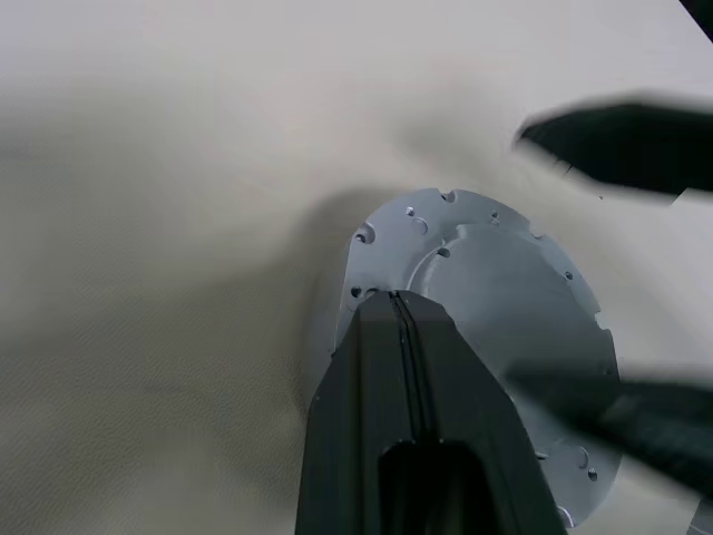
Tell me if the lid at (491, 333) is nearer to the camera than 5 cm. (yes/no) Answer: no
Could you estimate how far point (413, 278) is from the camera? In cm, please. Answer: around 11.4 cm
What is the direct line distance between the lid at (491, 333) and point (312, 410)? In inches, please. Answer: around 2.7 in
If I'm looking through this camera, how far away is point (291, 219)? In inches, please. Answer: around 5.3 in
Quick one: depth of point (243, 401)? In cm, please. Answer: around 10.9 cm
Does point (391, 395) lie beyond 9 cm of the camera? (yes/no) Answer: no
